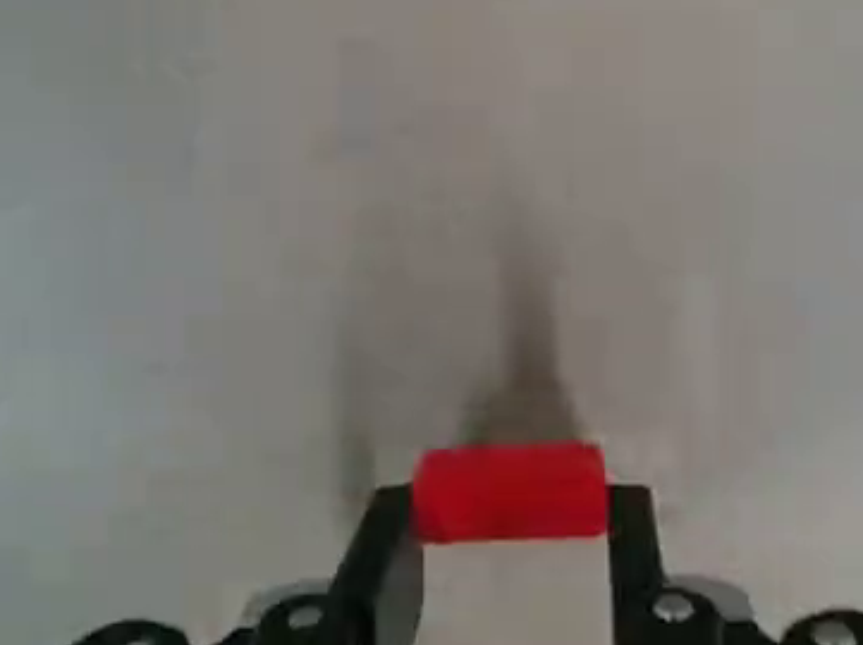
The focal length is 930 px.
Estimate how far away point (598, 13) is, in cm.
15.9
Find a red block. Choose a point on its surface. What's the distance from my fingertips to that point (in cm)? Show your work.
Where the fingertips would meet: pixel (518, 528), depth ≈ 15.6 cm
Red block: pixel (543, 488), depth ≈ 14.6 cm
Ahead = object depth - fingertip depth = 14.6 - 15.6 = -1.0 cm
Right of the fingertips ≈ 0.4 cm
Down from the fingertips ≈ -1.0 cm
Total distance = √(ahead² + right² + down²) = √((-1.0)² + 0.4² + (-1.0)²) = 1.5 cm
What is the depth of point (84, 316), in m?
0.17
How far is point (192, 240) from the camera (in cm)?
16.5
